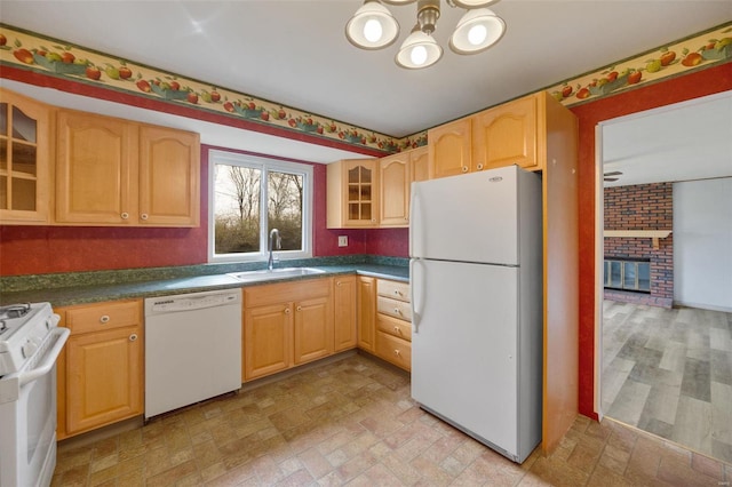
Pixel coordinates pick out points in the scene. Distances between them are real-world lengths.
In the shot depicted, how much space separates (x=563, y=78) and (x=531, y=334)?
1748mm

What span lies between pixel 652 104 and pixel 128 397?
3.67 metres

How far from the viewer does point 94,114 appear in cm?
199

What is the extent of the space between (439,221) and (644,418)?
194 cm

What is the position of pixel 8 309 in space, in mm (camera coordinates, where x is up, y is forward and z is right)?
(-305, 1410, -1657)

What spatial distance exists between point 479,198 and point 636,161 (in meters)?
3.89

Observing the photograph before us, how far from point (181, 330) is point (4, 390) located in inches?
40.3

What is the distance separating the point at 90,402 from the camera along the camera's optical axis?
70.8 inches

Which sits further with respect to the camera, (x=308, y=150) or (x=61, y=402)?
(x=308, y=150)

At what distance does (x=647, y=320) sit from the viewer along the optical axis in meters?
4.49

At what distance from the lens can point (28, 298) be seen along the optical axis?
178cm

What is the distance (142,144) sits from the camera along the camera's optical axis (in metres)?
2.16

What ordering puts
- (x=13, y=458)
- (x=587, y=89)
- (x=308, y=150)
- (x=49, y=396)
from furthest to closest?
(x=308, y=150), (x=587, y=89), (x=49, y=396), (x=13, y=458)

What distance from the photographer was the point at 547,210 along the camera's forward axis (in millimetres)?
1730

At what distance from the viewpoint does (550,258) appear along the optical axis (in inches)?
69.5

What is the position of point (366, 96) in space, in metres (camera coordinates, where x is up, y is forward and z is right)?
(1.16, 2.39, 0.00)

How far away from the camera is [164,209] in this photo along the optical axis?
227 centimetres

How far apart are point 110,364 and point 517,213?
100 inches

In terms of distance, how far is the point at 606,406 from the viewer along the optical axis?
7.33 ft

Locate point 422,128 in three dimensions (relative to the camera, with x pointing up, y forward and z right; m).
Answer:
(1.19, 3.16, 0.59)

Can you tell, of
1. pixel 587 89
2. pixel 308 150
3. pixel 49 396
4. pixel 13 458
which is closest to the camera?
pixel 13 458

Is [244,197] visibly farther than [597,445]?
Yes

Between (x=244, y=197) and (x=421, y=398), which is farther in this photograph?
(x=244, y=197)
